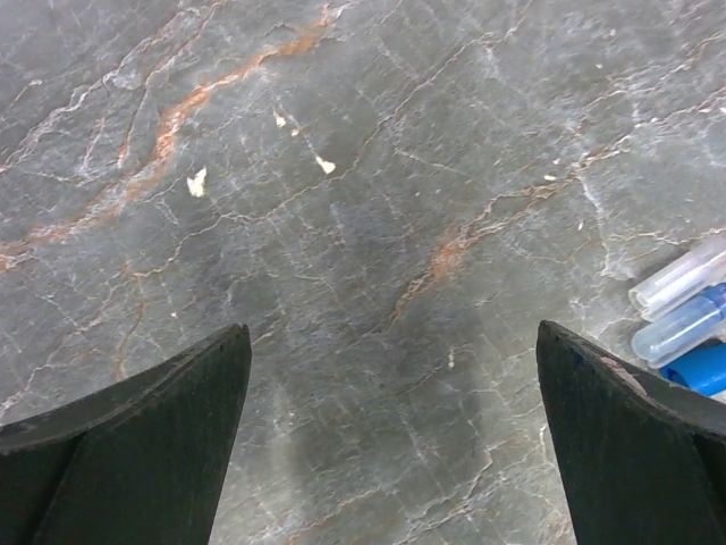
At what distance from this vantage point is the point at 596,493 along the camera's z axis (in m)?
0.102

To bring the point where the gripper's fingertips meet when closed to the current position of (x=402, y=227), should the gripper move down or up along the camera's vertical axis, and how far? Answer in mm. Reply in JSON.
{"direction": "up", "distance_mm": 36}

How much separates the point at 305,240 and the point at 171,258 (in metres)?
0.049

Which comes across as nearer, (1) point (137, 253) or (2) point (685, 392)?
(2) point (685, 392)

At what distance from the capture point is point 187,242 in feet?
0.601

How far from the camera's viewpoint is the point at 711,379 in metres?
0.164

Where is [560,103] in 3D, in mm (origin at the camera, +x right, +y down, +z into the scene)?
(78, -66, 187)

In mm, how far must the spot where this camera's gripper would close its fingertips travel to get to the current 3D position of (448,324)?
38

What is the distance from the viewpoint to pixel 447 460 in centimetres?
17.5

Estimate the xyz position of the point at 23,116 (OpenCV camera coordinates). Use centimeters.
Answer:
(-12.4, -5.7, 18.8)

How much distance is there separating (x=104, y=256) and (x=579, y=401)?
0.164 meters

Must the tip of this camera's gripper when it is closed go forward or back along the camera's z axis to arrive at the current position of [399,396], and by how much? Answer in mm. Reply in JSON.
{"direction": "forward", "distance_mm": 29}

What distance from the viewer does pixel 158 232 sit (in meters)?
0.183

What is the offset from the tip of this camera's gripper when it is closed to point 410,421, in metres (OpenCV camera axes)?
(0.008, 0.035, 0.028)

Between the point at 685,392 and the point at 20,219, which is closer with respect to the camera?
the point at 685,392

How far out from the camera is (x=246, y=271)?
182 mm

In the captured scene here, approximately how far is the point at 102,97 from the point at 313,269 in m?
0.101

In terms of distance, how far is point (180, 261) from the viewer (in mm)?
182

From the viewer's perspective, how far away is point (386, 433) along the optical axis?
17.6 centimetres

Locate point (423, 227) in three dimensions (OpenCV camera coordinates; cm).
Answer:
(2.3, -1.7, 18.3)

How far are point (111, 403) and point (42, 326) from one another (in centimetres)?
11.2

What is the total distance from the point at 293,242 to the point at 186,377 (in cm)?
8.4

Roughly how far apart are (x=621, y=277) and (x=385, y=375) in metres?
0.097

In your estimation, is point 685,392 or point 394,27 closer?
point 685,392

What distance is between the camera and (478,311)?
18.0 centimetres
